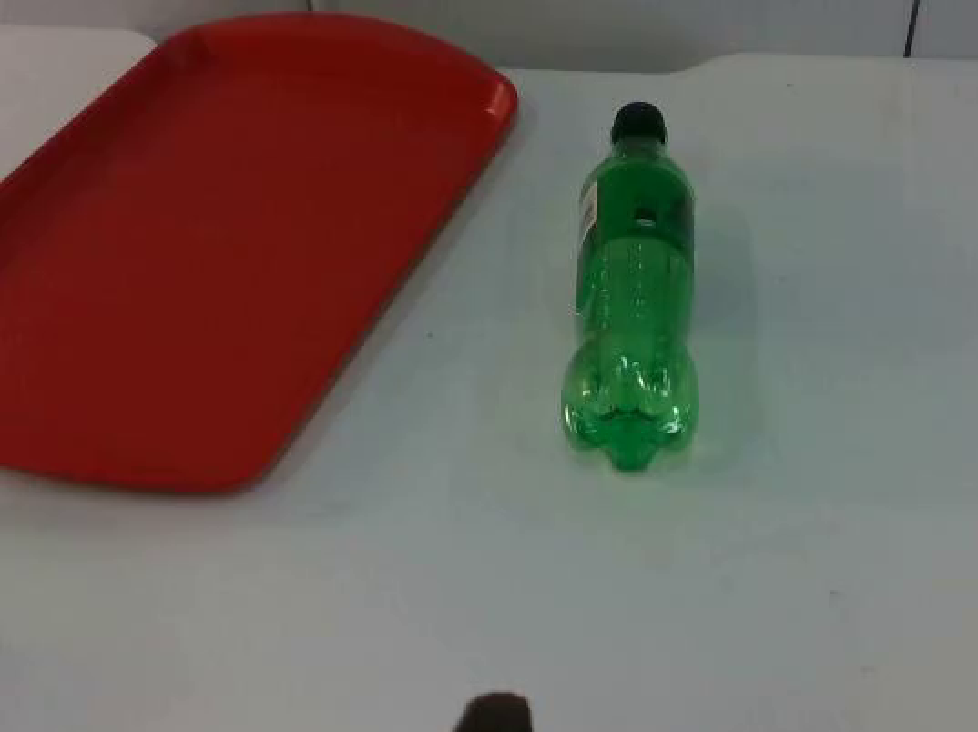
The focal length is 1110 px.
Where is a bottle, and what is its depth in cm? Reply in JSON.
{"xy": [629, 386], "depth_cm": 47.4}
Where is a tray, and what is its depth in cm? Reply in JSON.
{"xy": [212, 233], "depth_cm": 63.0}
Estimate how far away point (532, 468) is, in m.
0.509
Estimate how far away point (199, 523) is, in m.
0.498
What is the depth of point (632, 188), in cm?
54.7
